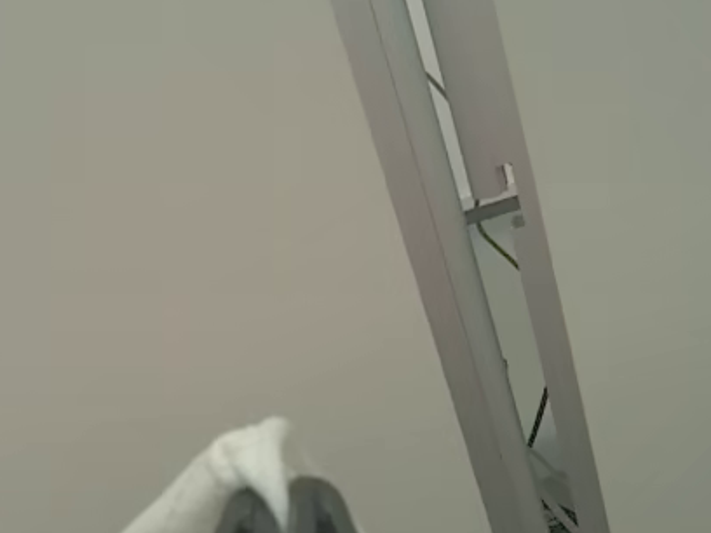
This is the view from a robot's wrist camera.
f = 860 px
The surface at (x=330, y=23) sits 46.8 cm from the camera.
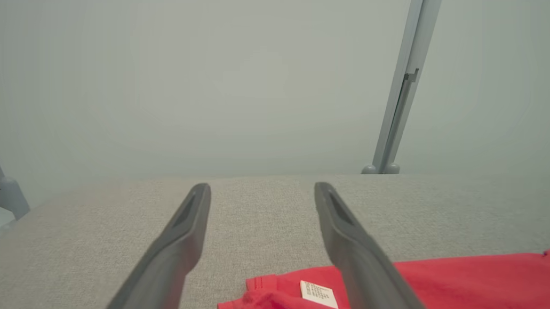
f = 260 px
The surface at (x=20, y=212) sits 63.7 cm from the camera.
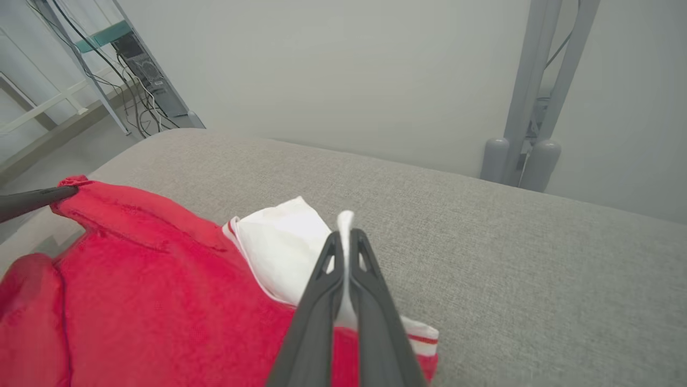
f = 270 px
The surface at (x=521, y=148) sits 41.4 cm from the camera.
